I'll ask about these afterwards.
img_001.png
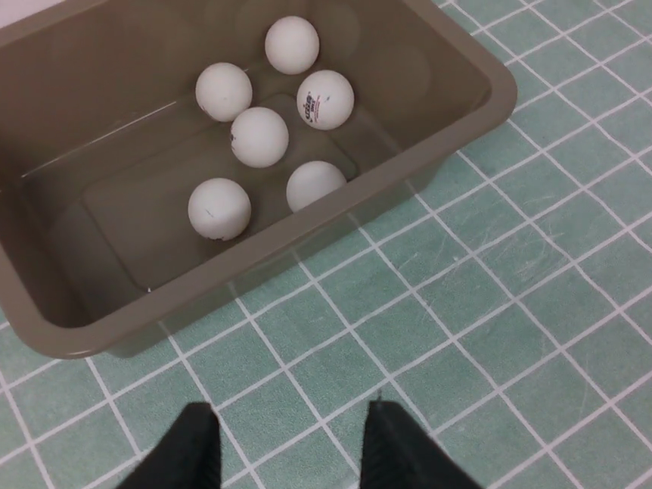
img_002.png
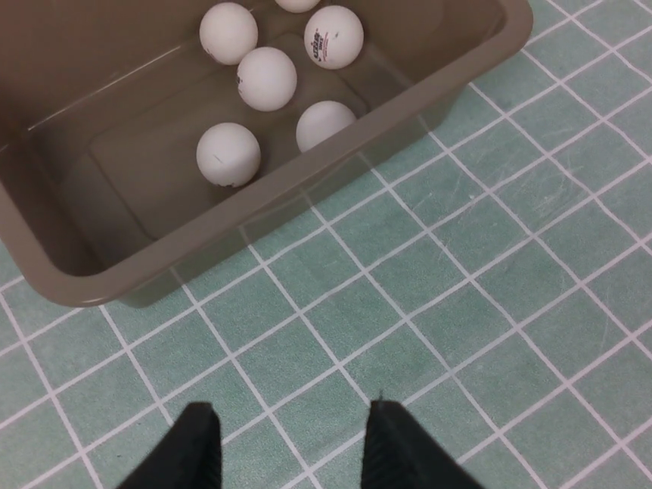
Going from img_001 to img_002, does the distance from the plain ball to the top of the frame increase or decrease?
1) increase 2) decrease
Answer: 2
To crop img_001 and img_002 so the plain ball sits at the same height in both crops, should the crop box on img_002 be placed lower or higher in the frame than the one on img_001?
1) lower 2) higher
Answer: 2
